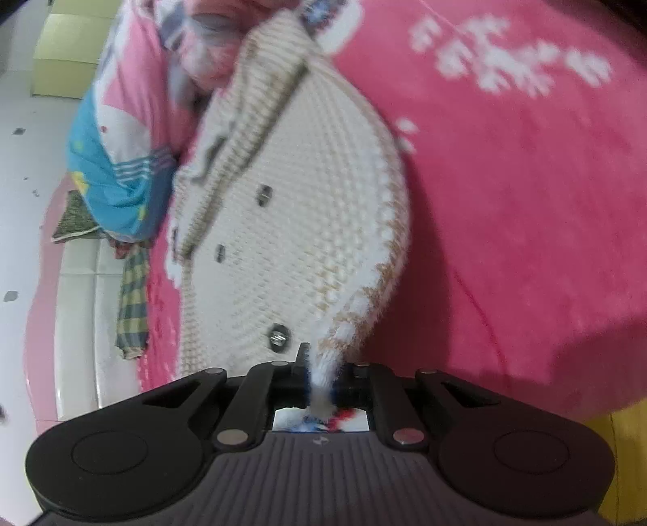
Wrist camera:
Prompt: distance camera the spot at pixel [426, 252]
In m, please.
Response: 0.181 metres.

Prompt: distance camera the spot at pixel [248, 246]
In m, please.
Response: 0.348 metres.

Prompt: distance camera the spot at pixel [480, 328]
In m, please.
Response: 0.149 metres.

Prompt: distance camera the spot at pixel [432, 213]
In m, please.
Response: 0.179 metres.

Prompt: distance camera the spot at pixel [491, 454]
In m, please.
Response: 0.047 metres.

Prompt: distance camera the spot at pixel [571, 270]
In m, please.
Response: 0.111 metres.

